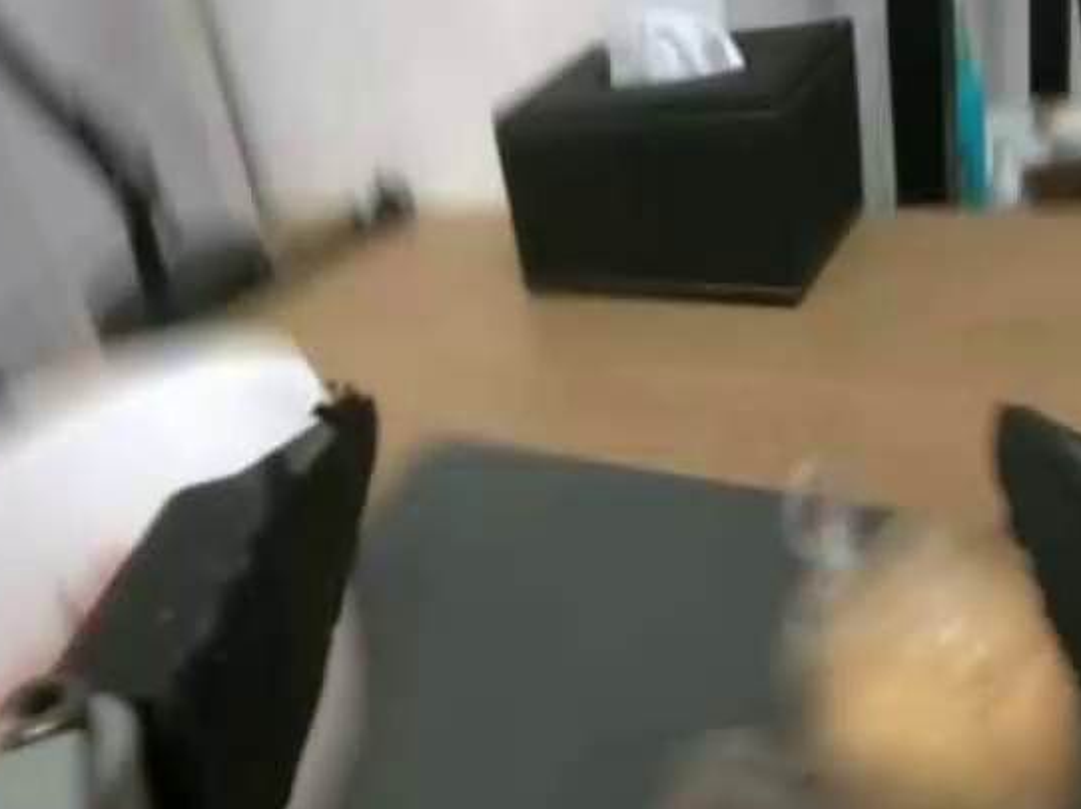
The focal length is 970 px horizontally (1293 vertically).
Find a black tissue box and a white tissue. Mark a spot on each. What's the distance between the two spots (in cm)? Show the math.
Black tissue box: pixel (713, 186), depth ≈ 55.4 cm
White tissue: pixel (659, 46), depth ≈ 60.1 cm
Gap in the image plane ≈ 8.0 cm
Depth gap = 60.1 - 55.4 = 4.7 cm
Total distance = √(gap in the image plane² + depth gap²) = √(8.0² + 4.7²) = 9.3 cm
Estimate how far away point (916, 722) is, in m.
0.263
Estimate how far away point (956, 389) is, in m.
0.457
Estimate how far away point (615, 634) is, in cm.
38.5
